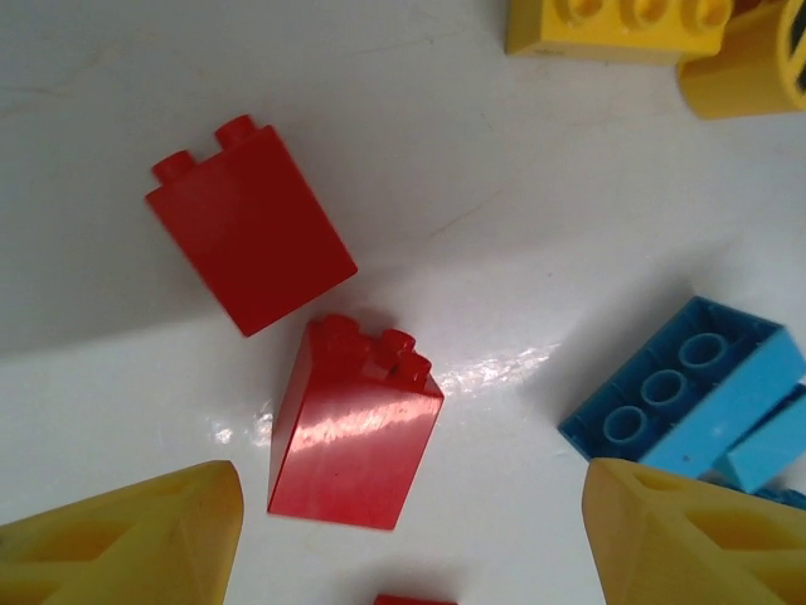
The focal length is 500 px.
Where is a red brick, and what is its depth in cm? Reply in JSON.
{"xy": [353, 422], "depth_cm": 11.2}
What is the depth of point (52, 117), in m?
0.109
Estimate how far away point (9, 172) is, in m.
0.110
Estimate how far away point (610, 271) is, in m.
0.151
